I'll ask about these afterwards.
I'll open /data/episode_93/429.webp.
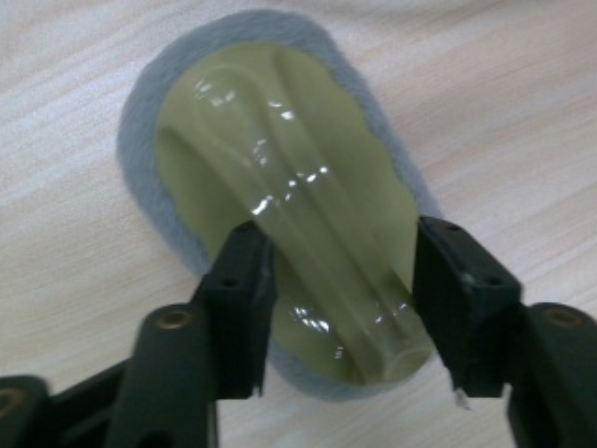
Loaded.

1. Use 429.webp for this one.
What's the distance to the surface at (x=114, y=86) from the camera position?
Approx. 0.134 metres.
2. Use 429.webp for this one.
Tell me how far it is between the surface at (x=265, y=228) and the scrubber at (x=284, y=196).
Approx. 0.009 metres.
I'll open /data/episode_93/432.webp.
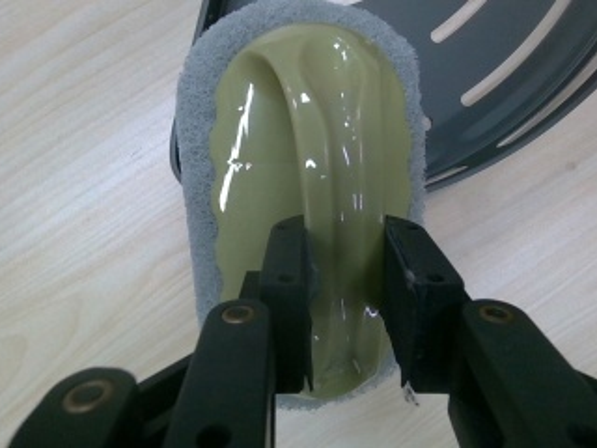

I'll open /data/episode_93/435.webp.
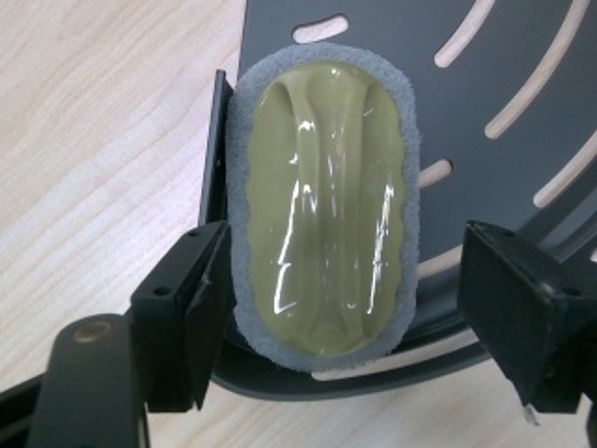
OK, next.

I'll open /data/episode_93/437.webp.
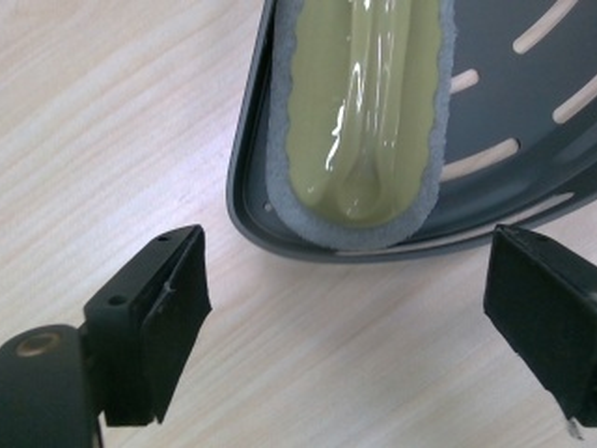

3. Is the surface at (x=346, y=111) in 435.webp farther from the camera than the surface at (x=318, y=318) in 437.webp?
No.
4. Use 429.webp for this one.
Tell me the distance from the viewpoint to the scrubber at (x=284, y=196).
Approx. 0.096 metres.
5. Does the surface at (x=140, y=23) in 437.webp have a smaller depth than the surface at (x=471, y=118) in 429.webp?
No.
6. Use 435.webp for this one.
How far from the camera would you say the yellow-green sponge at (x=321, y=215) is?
Approx. 0.149 metres.
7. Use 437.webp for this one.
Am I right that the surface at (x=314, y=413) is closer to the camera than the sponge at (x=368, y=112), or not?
No.
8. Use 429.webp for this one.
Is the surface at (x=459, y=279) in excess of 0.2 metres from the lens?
No.
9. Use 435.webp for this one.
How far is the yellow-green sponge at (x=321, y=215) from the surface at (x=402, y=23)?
Approx. 0.101 metres.
